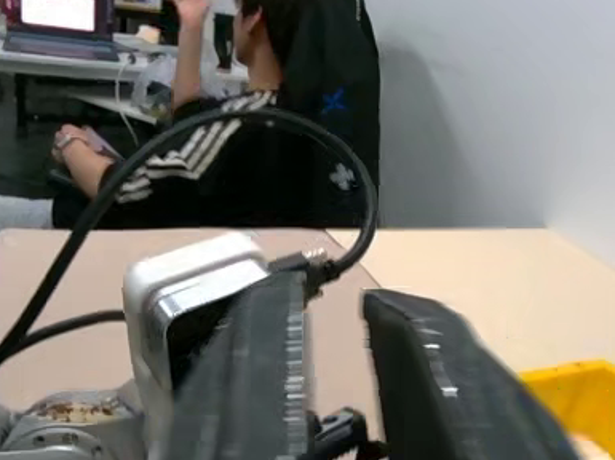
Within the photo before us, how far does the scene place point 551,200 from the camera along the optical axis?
3.215ft

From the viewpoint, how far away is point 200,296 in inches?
7.34

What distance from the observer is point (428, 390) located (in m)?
0.072

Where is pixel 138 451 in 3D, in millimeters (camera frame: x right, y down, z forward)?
(-70, 92, 257)

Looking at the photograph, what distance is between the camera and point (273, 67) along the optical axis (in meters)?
1.181

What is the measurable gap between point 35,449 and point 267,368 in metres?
0.215

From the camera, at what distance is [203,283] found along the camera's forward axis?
19.3 centimetres

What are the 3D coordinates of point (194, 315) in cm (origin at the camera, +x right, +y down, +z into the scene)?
(-3.3, 2.5, 18.4)

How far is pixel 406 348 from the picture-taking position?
0.080m

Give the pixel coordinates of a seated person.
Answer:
(272, 88)

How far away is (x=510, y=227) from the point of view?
106.5 cm

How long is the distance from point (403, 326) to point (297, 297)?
0.014 metres

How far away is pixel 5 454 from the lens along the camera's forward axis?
0.243 meters

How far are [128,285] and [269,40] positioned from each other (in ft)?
3.347

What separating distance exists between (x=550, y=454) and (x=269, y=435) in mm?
29
